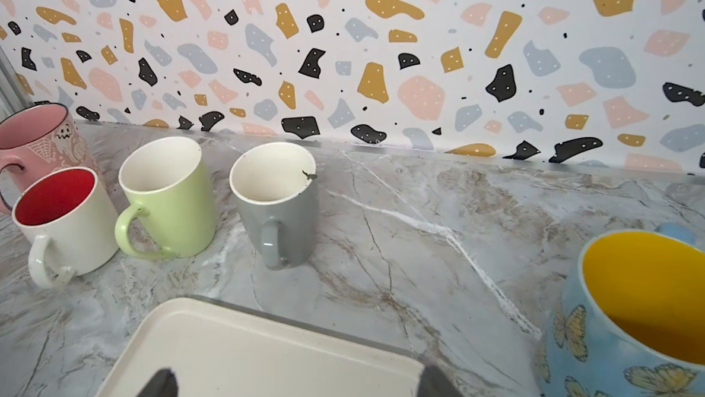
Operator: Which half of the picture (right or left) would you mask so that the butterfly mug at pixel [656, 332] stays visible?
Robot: left
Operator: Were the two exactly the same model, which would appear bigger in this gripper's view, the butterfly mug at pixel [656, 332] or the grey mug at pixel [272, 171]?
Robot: the butterfly mug
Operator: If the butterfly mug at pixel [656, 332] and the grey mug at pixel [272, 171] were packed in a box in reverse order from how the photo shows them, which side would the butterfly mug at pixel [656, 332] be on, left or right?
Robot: left
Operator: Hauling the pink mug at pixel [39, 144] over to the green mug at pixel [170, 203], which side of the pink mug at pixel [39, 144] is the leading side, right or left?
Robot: right
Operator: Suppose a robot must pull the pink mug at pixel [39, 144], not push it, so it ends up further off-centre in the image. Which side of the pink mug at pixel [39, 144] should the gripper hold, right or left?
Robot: left
